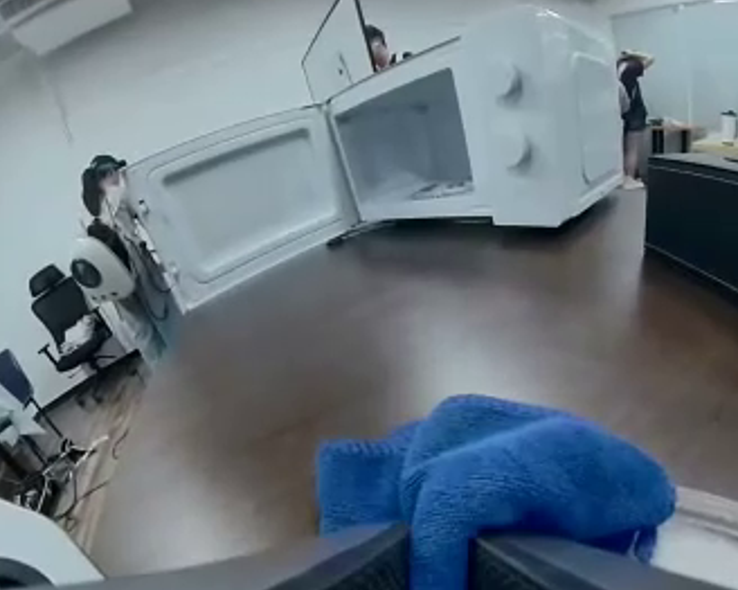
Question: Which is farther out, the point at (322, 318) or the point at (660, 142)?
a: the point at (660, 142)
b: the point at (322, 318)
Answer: a

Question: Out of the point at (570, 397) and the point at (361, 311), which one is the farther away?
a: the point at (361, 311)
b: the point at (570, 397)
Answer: a

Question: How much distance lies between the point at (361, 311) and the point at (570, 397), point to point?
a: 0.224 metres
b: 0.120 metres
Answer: a

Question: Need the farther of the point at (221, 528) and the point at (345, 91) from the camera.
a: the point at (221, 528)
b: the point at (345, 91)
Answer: b

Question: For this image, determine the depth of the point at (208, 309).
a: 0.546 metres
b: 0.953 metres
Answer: a

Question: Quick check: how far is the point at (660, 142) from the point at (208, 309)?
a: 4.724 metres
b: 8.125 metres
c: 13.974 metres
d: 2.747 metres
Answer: a

